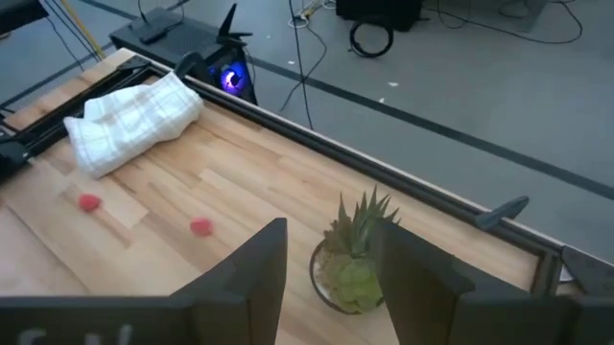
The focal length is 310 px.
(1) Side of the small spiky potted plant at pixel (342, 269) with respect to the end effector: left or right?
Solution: right
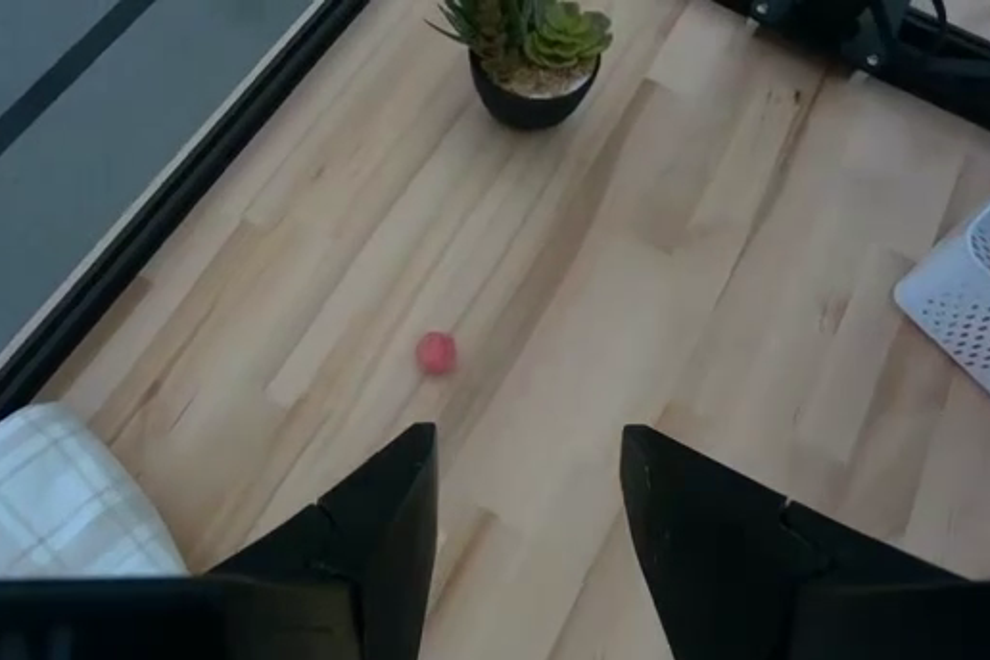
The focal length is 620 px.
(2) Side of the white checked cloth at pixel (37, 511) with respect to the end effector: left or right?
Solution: left
